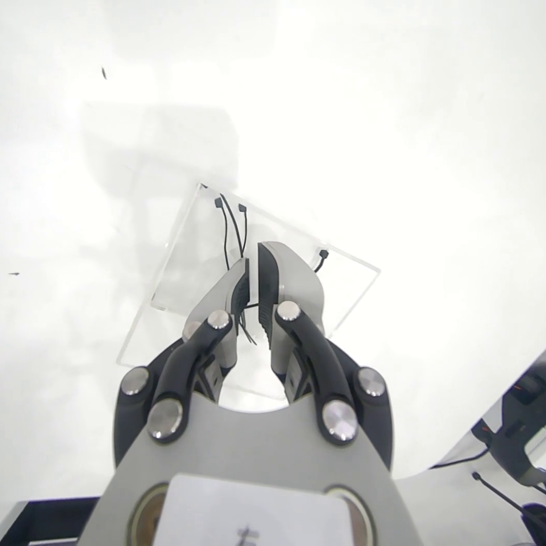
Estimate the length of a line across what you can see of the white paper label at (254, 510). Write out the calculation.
True size ≈ 3.5 cm
Endpoints: (163, 510), (348, 510)
Size in the image = 348 - 163 = 185 px
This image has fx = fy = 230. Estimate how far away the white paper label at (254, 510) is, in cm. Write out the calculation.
Depth = focal length · true size / size in the image = 230 · 3.5 / 185 = 4.4 cm
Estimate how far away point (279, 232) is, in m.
0.14
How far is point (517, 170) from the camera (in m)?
0.15
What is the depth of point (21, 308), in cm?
13.4
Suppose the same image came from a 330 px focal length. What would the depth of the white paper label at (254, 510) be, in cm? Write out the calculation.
Depth = focal length · true size / size in the image = 330 · 3.5 / 185 = 6.2 cm
